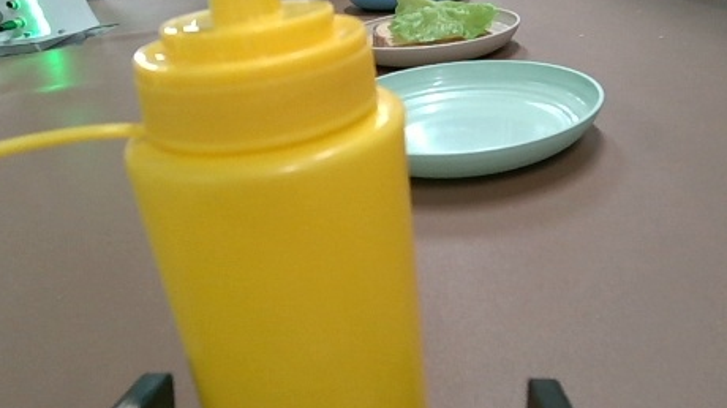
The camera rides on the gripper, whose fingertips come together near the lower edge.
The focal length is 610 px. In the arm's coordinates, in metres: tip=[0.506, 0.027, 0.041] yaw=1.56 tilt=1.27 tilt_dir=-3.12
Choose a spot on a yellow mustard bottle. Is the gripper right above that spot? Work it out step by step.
Yellow mustard bottle: pixel (267, 158)
Where the gripper would land: (355, 391)
Gap right in the image: about -0.002 m
Gap up in the image: about -0.027 m, after correcting for the viewing angle (in raw pixels, the point is above the landing spot)
Image right, in the arm's axes = (cos(yaw), sin(yaw)) = (cos(1.56), sin(1.56)) = (0.011, 1.000)
Image up, in the arm's axes = (-sin(yaw), cos(yaw)) = (-1.000, 0.011)
Move = gap right * image right + gap up * image up = -0.002 * (0.011, 1.000) + (-0.027) * (-1.000, 0.011) = (0.027, -0.002) m
New position = tip + move = (0.506, 0.027) + (0.027, -0.002) = (0.533, 0.025) m
Length of the move = sqrt(0.027^2 + (-0.002)^2) = 0.027 m
Lined up (within 0.02 m)? 0.027 >= 0.02, so no
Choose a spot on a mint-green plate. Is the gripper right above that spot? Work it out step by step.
Mint-green plate: pixel (481, 117)
Where the gripper would land: (355, 391)
Gap right in the image: about 0.074 m
Gap up in the image: about 0.305 m
Image right, in the arm's axes = (cos(yaw), sin(yaw)) = (cos(1.56), sin(1.56)) = (0.011, 1.000)
Image up, in the arm's axes = (-sin(yaw), cos(yaw)) = (-1.000, 0.011)
Move = gap right * image right + gap up * image up = 0.074 * (0.011, 1.000) + 0.305 * (-1.000, 0.011) = (-0.304, 0.077) m
New position = tip + move = (0.506, 0.027) + (-0.304, 0.077) = (0.202, 0.104) m
Length of the move = sqrt((-0.304)^2 + 0.077^2) = 0.314 m
Lined up (within 0.02 m)? 0.314 >= 0.02, so no
